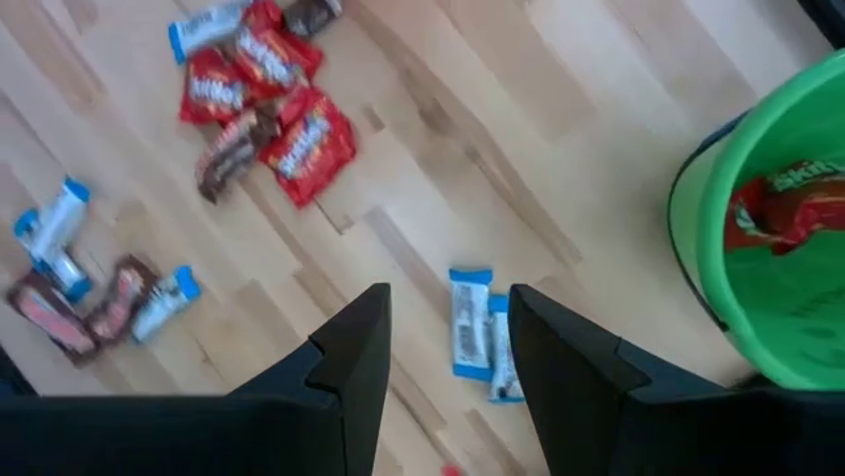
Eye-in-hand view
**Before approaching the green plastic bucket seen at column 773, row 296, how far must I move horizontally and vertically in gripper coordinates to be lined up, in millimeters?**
229 millimeters to the right; 85 millimeters down

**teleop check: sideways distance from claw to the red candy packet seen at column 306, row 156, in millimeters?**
104 millimeters to the left

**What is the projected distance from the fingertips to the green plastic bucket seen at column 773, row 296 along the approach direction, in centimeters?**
16.1 centimeters

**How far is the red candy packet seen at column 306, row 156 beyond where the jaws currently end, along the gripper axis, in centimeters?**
25.3 centimeters

